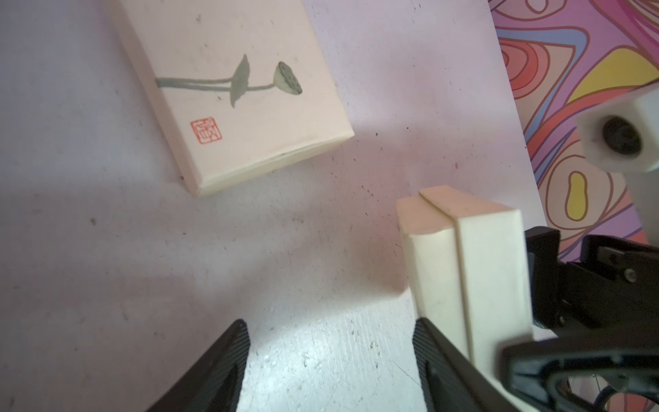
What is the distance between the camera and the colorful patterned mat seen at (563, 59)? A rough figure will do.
45cm.
